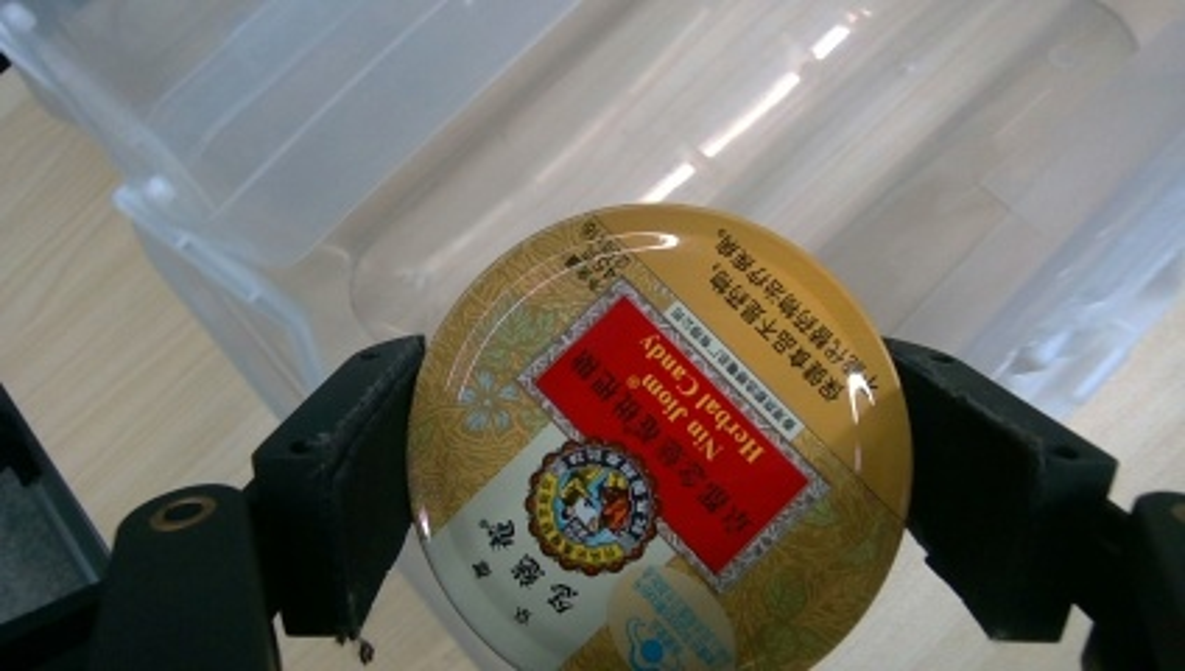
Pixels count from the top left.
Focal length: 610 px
Q: Is the width of the red label under 3 cm? Yes or no?
A: Yes.
Q: In camera terms, the target is the round candy tin at (660, 448): what left/right, up/down and forward/back move should the red label at (630, 392) make to get there? Measure in centimetres. Positive means right and down and forward.
A: +0.4, +0.7, -0.1
